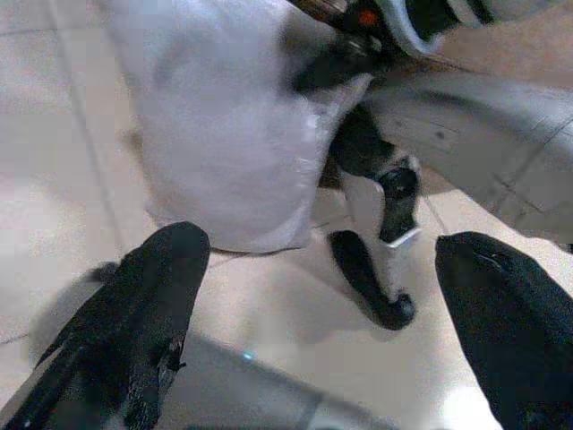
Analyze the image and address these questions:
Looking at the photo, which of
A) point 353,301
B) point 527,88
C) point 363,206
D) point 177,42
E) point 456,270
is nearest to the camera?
point 456,270

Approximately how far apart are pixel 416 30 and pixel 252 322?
0.448m

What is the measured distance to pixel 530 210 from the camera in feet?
0.786

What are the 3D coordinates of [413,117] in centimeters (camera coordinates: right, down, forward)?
(10.5, -8.5, 31.4)

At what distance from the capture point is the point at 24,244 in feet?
1.728

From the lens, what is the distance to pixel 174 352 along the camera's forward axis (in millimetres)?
82

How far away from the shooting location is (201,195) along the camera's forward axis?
1.501 feet

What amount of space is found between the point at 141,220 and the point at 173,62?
1.027ft

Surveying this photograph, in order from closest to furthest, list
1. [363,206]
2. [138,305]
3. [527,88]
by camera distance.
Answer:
1. [138,305]
2. [527,88]
3. [363,206]

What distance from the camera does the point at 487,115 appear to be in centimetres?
25.0

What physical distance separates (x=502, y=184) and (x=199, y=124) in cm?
27.6

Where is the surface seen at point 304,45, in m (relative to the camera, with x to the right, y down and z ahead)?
(0.011, -0.147, 0.311)

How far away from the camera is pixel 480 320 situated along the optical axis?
0.082 metres

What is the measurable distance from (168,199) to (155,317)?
0.456 meters

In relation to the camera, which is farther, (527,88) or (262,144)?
(262,144)

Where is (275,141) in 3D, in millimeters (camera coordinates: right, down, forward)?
(-17, -78, 380)

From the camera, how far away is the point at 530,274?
2.86 inches

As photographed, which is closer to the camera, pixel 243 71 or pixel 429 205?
pixel 243 71

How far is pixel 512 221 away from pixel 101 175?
575mm

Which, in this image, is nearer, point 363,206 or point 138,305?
point 138,305

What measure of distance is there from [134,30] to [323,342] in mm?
475

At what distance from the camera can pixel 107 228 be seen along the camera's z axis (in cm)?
55.8

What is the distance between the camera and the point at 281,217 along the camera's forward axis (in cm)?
50.3
